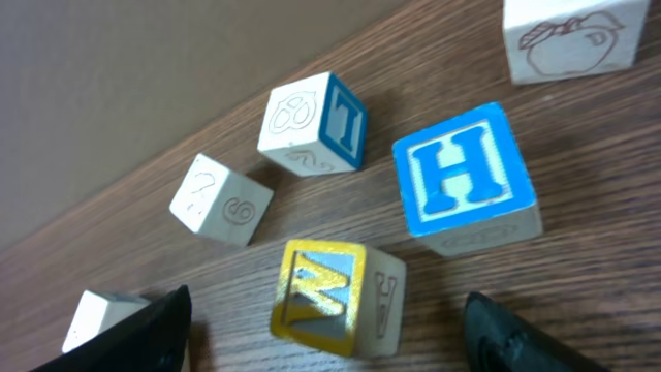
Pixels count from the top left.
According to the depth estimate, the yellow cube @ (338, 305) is 96 millimeters from the camera.
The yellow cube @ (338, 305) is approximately 43 millimeters in width.
